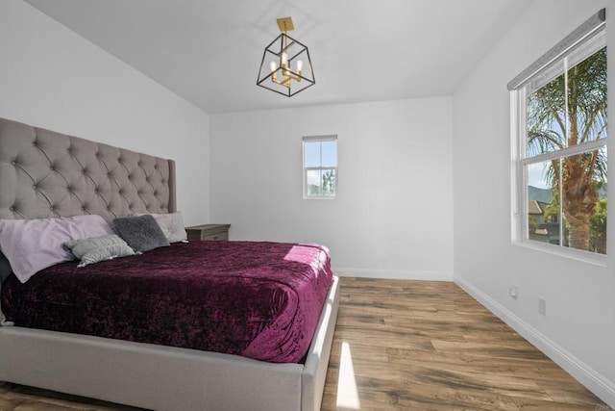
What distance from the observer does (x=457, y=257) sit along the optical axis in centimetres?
321

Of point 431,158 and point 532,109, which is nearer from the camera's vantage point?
point 532,109

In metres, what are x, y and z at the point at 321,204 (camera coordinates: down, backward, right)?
(-0.01, -3.65, 0.19)

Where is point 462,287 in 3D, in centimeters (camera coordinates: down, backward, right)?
(94, -301, 178)

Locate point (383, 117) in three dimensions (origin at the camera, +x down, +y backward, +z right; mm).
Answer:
(-1157, -3475, 1011)

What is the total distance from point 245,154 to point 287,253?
2357mm

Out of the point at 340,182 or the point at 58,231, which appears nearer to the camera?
the point at 58,231

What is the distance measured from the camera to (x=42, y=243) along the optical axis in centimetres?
147

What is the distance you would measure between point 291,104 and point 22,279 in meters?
3.08

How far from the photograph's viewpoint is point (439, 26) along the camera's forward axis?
2.02m

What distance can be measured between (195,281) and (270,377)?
52cm

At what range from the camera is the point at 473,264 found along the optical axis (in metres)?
2.79

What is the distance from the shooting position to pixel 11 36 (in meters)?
1.67

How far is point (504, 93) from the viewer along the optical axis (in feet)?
7.20

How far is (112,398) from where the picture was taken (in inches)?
47.8

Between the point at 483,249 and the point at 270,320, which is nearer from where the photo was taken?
the point at 270,320

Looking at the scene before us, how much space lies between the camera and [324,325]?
1.41 metres

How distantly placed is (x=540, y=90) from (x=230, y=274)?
7.99 ft

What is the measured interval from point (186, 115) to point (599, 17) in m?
3.70

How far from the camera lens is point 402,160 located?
344cm

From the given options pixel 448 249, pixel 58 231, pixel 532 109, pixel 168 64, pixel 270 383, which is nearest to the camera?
pixel 270 383

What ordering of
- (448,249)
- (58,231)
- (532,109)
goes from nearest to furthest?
(58,231) → (532,109) → (448,249)

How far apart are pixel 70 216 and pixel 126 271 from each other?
1001 mm
